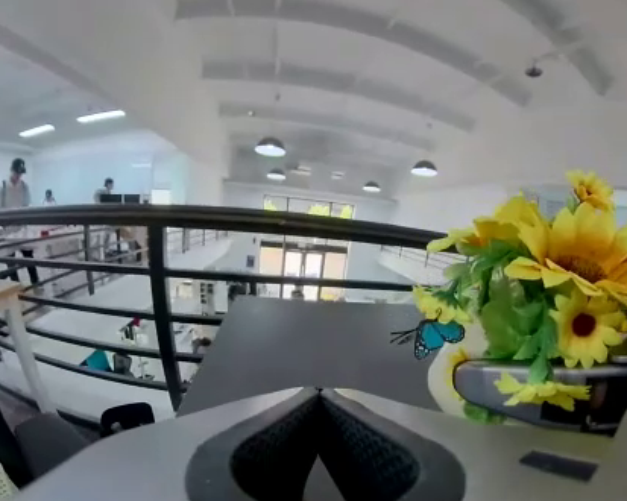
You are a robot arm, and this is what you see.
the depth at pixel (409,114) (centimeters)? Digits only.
453.5

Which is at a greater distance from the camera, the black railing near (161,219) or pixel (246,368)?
black railing near (161,219)

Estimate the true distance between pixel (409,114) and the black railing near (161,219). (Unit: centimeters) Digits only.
546.1

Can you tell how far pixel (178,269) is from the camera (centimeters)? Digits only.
76.9

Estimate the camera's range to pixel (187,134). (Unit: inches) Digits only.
154.6

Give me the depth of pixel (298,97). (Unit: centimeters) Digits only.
444.5

